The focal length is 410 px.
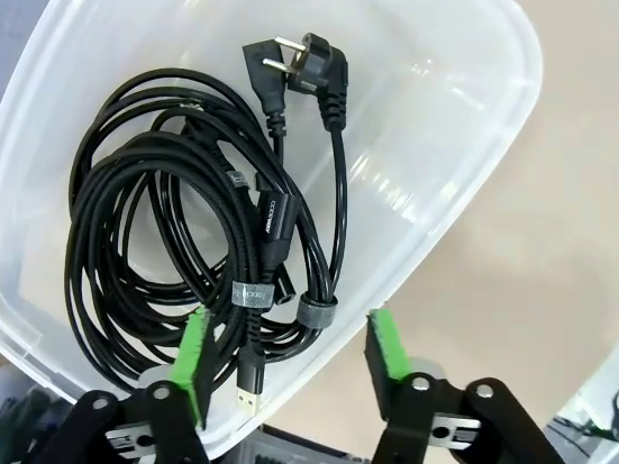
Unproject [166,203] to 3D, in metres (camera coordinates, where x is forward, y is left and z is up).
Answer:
(0.256, 0.093, 0.018)

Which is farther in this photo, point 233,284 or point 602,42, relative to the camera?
point 602,42

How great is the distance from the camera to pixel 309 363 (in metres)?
0.21

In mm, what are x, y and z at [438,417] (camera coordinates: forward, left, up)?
(97, -35, -49)

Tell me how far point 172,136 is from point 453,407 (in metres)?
0.18

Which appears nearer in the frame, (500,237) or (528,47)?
(528,47)

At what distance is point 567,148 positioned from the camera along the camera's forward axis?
287 mm

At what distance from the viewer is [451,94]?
0.25 metres

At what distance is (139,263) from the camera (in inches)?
11.69

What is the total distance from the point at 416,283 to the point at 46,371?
11.17 inches

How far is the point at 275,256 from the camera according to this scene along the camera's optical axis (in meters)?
0.20

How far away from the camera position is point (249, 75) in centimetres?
23.3

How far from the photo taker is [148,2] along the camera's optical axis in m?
0.20

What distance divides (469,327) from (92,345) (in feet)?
0.99

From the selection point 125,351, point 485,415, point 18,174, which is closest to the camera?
point 485,415

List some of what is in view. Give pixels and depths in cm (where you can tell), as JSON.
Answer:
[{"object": "clear bin", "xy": [473, 164]}, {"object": "plug", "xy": [305, 67], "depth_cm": 21.5}]

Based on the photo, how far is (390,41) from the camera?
25.2cm

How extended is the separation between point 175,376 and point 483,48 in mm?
200
